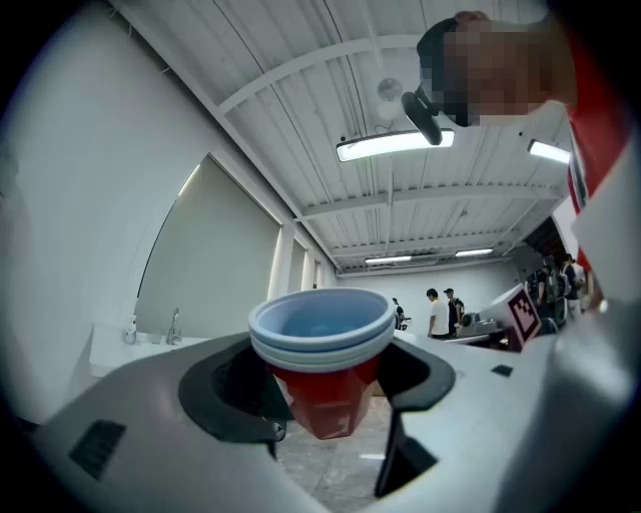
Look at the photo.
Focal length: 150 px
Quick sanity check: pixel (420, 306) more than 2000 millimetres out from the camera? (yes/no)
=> Yes.
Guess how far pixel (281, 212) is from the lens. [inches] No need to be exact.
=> ~90 inches.
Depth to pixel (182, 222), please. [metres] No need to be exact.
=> ~1.04 metres.
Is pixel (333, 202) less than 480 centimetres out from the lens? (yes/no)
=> Yes.
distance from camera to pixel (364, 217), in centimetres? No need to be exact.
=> ~281 centimetres.
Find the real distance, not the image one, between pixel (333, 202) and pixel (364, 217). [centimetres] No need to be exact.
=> ~74 centimetres.
